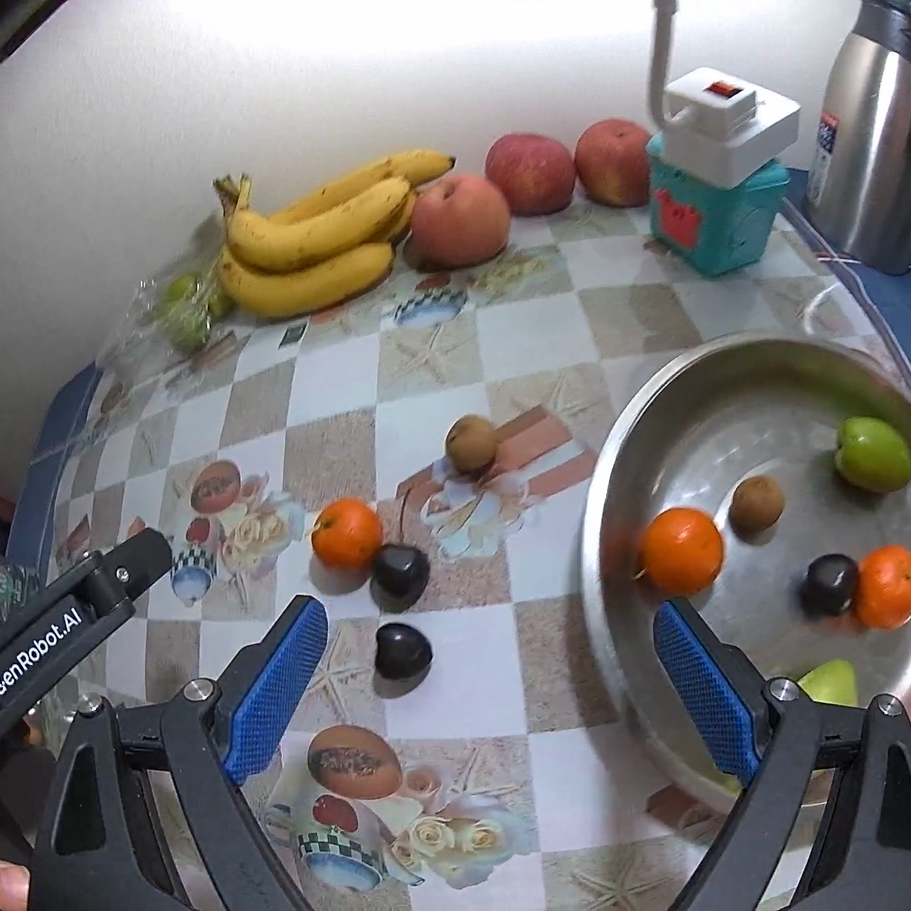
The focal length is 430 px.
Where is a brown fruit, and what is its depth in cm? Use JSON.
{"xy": [471, 441], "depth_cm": 20.0}
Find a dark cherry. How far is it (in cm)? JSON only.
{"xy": [405, 653], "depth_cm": 17.0}
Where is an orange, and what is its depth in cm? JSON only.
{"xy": [682, 545], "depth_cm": 15.4}
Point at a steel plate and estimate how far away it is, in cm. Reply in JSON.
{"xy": [740, 406], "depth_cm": 19.5}
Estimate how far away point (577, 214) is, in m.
0.295
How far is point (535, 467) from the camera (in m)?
0.212
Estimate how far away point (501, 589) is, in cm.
19.2
